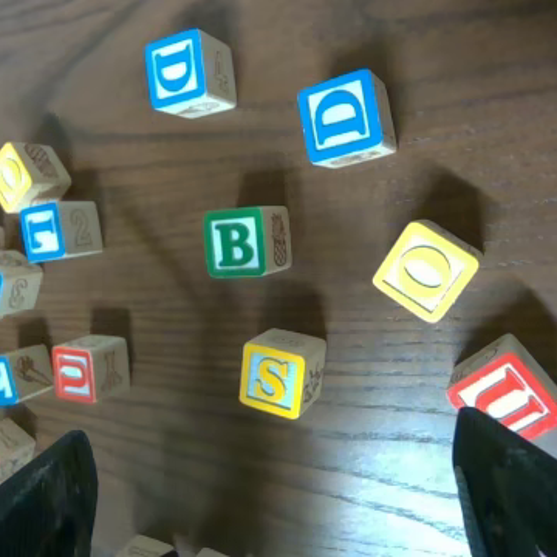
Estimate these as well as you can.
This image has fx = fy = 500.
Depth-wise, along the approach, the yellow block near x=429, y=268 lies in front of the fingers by 10 cm.
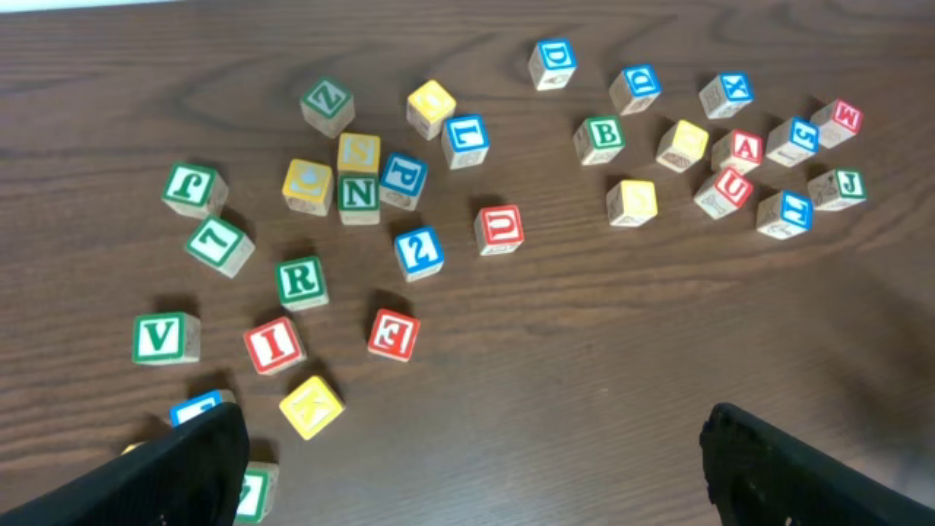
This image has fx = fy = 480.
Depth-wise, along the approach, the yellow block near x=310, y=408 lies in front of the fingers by 17 cm.
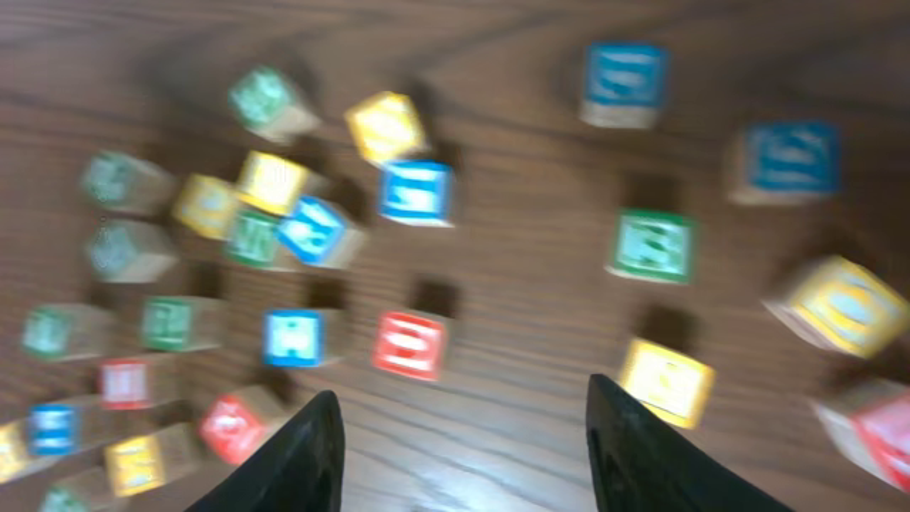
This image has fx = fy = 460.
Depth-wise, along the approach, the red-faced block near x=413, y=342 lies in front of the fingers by 12 cm.
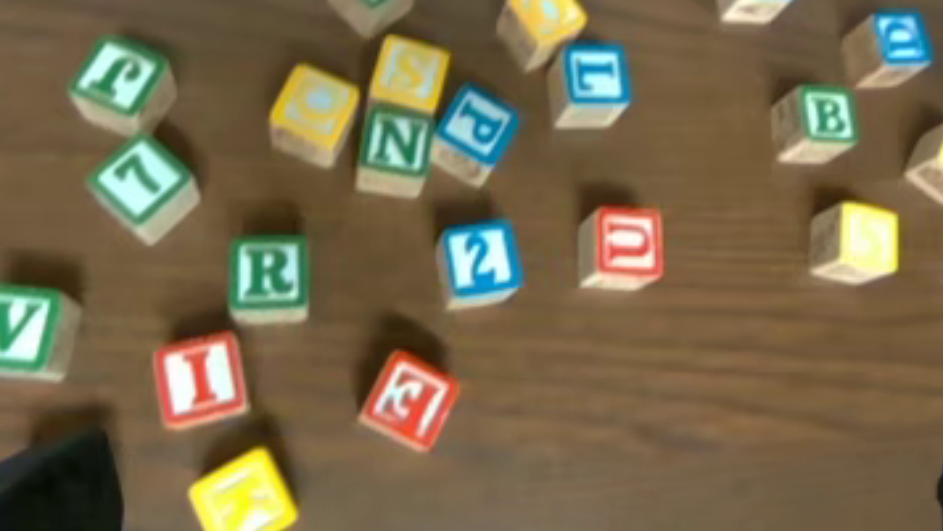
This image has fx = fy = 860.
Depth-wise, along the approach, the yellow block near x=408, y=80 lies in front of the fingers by 29 cm.
